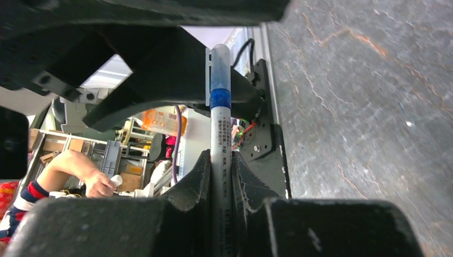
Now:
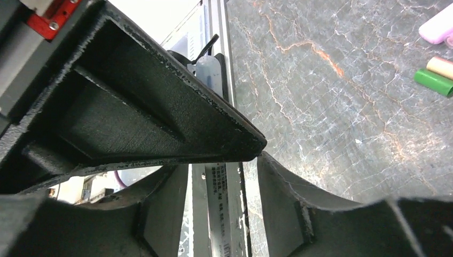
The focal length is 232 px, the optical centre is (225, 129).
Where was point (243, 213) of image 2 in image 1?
hidden
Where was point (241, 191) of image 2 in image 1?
[286, 191]
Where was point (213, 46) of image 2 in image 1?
[255, 53]
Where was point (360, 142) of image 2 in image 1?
[413, 125]
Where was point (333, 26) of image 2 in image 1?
[372, 6]
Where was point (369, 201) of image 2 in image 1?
[430, 190]
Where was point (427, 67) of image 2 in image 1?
out of view
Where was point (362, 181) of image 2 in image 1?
[419, 168]
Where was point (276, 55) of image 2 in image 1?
[315, 50]
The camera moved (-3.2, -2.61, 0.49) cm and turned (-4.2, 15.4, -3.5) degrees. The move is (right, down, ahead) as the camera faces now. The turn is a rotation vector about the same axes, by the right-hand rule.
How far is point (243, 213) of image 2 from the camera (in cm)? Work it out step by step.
Match in image 1: hidden, so can't triangulate
Depth: about 32.3 cm
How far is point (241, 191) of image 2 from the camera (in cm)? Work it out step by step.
Match in image 1: (286, 191)
Lens distortion: small
With the camera's turn undone = (286, 191) rotated by (4.2, -15.4, 3.5) degrees = (219, 173)
Shift in x = 219 - 241 = -22 px
Pixels from centre = 219 - 225 = -6 px
Depth = (focal length * move right - pixels from centre * move ahead) / shift = (232 * (-3.2) - (-6) * 0.49) / (-22) = (-742.4 - (-2.94)) / (-22) = -739.46 / (-22) = 33.6 cm
